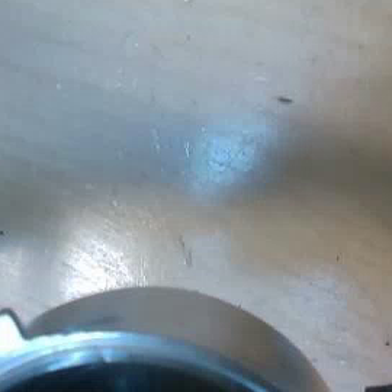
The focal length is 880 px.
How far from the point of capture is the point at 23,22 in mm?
291

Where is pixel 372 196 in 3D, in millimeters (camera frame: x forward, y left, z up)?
(278, -53, -1)

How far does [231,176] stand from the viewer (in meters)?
0.284

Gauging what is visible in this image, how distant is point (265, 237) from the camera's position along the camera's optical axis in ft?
0.933

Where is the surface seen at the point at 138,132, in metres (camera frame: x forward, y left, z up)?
(0.288, 0.019, 0.020)

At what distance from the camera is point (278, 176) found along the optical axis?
0.282 m

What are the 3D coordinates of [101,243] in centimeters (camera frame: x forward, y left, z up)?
(29.4, 3.2, -1.6)

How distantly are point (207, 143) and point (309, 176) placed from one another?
0.034 meters

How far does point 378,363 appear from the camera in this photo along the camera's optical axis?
0.927 feet

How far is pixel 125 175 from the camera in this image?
290mm

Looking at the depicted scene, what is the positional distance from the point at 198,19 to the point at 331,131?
0.176ft

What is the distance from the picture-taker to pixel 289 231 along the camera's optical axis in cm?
28.3

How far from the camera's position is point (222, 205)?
28.6cm

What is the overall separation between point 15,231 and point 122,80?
0.063m

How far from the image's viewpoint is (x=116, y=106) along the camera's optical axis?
28.8 centimetres

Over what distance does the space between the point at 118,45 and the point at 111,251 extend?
67mm

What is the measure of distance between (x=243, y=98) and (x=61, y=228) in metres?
0.074

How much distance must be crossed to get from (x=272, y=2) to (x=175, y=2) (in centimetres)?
3.0
